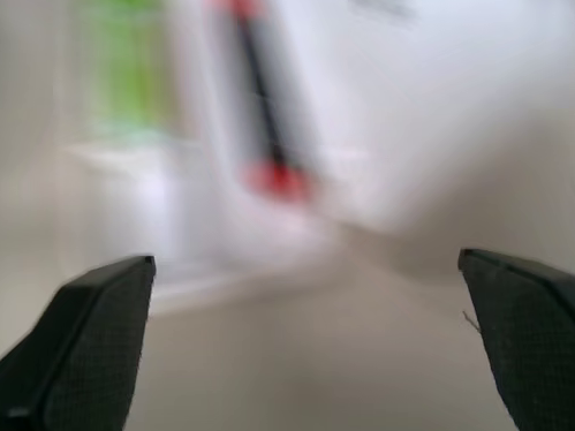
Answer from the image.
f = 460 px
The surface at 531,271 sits 0.079 meters from the camera.
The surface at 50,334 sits 0.061 meters from the camera.
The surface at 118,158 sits 0.189 meters from the camera.
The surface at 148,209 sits 0.174 meters from the camera.
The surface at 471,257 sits 0.098 meters from the camera.
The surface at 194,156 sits 0.186 meters from the camera.
